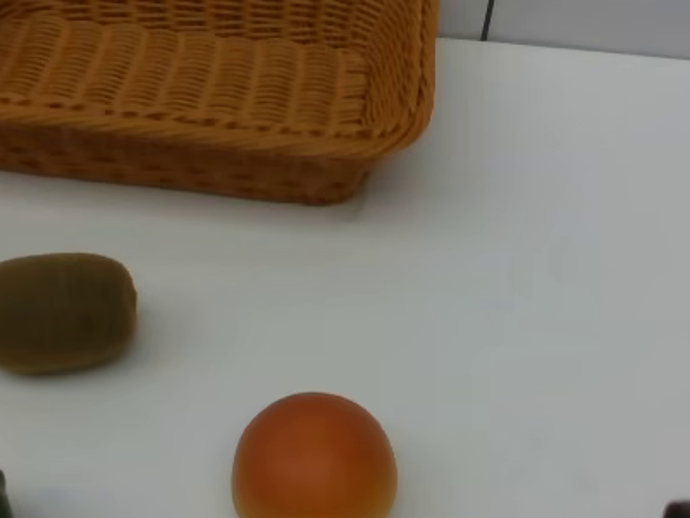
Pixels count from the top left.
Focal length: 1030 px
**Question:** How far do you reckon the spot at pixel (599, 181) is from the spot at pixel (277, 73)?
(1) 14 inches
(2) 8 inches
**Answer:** (2)

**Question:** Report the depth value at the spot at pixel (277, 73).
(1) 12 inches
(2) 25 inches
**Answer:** (2)

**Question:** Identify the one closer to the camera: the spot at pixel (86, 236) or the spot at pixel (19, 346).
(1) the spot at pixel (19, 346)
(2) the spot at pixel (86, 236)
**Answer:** (1)

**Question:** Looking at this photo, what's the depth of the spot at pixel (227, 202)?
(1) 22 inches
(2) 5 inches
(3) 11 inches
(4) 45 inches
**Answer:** (1)

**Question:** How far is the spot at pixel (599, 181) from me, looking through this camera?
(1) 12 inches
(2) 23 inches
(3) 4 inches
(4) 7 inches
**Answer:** (2)

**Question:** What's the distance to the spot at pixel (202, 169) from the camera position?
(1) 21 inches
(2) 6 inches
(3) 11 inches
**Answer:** (1)

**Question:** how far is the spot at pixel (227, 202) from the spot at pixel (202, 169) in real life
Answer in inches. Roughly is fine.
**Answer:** 1 inch.

